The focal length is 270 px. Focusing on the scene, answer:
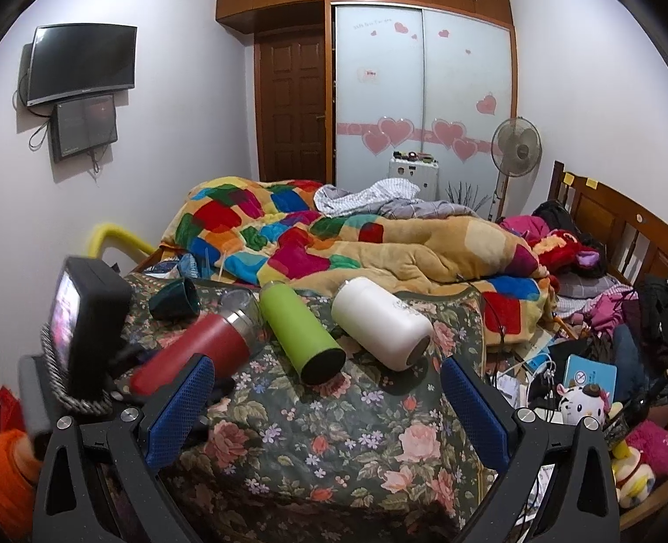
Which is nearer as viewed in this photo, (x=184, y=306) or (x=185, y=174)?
(x=184, y=306)

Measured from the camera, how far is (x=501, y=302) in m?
0.574

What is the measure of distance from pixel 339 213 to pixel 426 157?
1.192 meters

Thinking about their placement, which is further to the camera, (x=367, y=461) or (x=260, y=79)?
(x=260, y=79)

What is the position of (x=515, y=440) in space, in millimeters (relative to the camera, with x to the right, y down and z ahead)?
(61, 55, 61)

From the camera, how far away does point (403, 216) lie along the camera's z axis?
0.883 meters

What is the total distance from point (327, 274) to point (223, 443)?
0.482m

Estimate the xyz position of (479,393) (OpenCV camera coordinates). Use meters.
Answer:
(0.057, 0.047, 0.087)

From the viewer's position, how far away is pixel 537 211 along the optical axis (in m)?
1.179

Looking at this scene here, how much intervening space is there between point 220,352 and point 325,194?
1.047 meters

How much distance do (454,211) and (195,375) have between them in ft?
3.049

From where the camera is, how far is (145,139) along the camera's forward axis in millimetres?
1263

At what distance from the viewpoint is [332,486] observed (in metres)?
0.222

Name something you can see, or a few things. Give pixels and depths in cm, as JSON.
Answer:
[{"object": "green cup", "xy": [299, 332], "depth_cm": 34.3}, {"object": "bed", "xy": [377, 256], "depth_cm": 76.4}, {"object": "sliding wardrobe", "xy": [420, 88], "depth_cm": 170.6}, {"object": "rumpled patchwork blanket", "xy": [290, 238], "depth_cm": 82.2}, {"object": "standing fan", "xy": [516, 148], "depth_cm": 132.9}, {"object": "brown door", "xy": [290, 101], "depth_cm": 243.8}]

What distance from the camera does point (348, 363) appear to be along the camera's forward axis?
369mm

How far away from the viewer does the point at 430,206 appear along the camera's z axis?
2.832ft

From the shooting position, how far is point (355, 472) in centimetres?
23.5

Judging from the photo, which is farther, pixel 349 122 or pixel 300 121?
pixel 300 121
